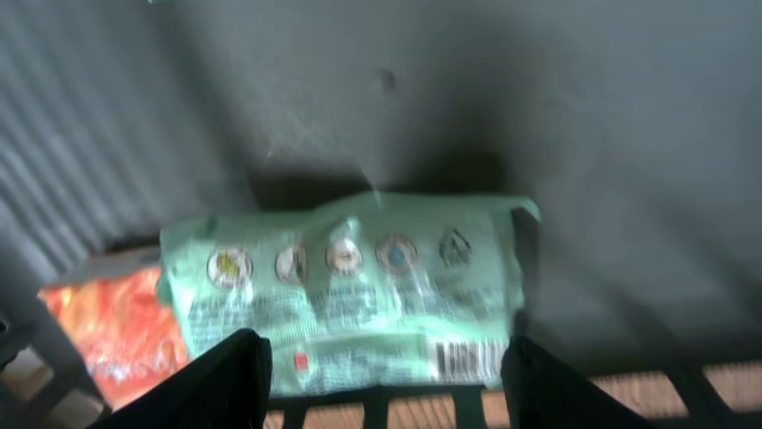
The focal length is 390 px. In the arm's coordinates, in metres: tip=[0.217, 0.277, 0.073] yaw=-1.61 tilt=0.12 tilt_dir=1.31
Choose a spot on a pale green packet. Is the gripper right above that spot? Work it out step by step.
Pale green packet: pixel (374, 279)
Where the gripper would land: (389, 291)
Gap right in the image ≈ -0.005 m
Gap up in the image ≈ 0.004 m
Image right, in the arm's axes = (cos(yaw), sin(yaw)) = (cos(-1.61), sin(-1.61)) = (-0.039, -0.999)
Image up, in the arm's axes = (-sin(yaw), cos(yaw)) = (0.999, -0.039)
Move = gap right × image right + gap up × image up = -0.005 × (-0.039, -0.999) + 0.004 × (0.999, -0.039) = (0.004, 0.005) m
Target = tip + move = (0.217, 0.277) + (0.004, 0.005) = (0.221, 0.282) m
Distance to move = √(0.004² + 0.005²) = 0.006 m
Lined up (within 0.02 m)? 0.006 < 0.02, so yes
